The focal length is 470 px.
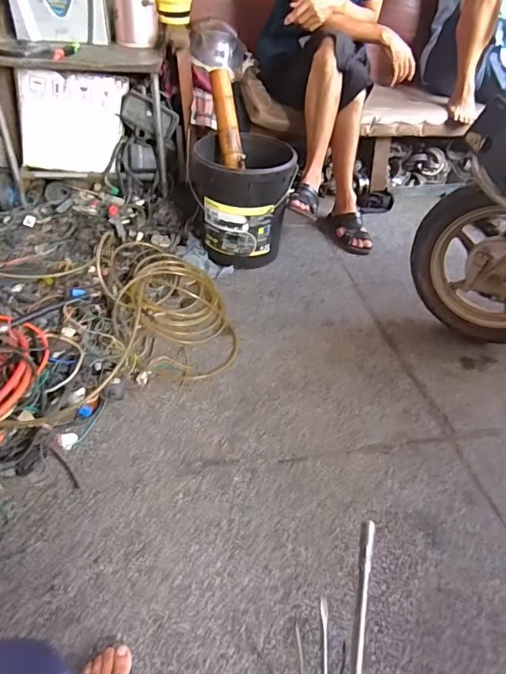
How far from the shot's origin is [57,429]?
1019 millimetres

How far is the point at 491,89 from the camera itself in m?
1.930

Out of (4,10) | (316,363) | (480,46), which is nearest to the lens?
(316,363)

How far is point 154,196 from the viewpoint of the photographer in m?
1.665

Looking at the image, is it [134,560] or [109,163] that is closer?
[134,560]

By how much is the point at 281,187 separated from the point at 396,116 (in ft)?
3.011

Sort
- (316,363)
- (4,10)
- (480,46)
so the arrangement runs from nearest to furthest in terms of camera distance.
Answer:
(316,363)
(4,10)
(480,46)

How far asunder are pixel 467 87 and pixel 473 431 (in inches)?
58.11

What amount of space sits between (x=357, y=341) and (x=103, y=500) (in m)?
0.740

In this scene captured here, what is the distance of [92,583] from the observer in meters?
0.825

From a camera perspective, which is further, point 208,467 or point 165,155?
point 165,155

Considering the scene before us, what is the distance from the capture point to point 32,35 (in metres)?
1.573

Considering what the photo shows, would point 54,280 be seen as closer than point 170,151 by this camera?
Yes

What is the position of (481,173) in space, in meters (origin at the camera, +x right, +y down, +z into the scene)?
(0.479, -0.346, 0.957)

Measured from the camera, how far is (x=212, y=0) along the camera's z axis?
186.9 centimetres

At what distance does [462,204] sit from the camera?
114.3cm

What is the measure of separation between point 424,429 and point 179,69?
133.8cm

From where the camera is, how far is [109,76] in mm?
1495

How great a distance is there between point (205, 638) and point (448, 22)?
89.41 inches

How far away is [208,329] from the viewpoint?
1299 mm

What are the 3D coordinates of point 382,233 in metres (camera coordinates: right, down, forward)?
(0.501, -0.405, 1.796)

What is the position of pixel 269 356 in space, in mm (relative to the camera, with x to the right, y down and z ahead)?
(45, 48, 1243)

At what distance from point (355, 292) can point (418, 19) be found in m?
1.599
